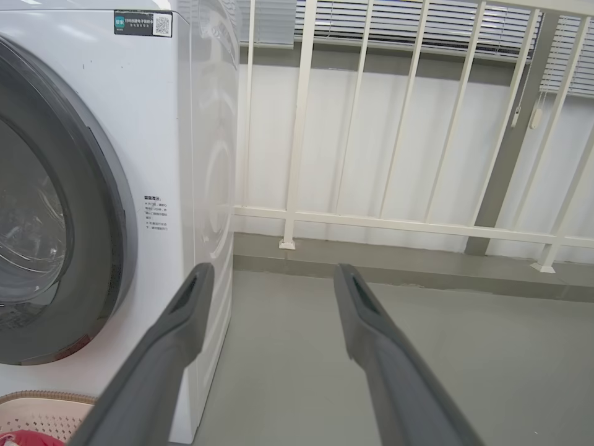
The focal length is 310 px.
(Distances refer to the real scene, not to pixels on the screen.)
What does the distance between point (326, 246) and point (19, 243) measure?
1116mm

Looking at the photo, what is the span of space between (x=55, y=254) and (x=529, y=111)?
1611 millimetres

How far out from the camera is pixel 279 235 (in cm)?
139.1

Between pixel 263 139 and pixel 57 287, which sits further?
pixel 263 139

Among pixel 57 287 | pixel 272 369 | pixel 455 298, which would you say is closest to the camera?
pixel 57 287

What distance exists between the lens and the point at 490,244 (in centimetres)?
150.2

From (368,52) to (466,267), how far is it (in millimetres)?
957

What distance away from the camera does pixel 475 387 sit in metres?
0.795

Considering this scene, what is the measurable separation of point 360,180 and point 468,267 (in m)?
0.577

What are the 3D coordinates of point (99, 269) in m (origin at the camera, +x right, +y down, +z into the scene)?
(-0.261, 0.061, 0.371)

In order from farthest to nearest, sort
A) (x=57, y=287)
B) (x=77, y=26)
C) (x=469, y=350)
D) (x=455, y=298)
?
(x=455, y=298)
(x=469, y=350)
(x=57, y=287)
(x=77, y=26)

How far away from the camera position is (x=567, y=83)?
1.122 m

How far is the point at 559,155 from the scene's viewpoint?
4.267ft

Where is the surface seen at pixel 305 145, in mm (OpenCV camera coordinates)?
(30, -318, 1265)

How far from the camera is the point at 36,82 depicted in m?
0.295

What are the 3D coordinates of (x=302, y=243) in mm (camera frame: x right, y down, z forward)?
(19, 93, 1395)

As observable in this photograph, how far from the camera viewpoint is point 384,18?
3.714 ft

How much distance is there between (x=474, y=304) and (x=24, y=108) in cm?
136.2

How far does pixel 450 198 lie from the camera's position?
4.571ft

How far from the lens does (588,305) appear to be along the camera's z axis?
1.213 meters

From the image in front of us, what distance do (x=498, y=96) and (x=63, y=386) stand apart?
1.643 metres

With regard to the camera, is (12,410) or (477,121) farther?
(477,121)

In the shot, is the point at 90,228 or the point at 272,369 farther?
the point at 272,369
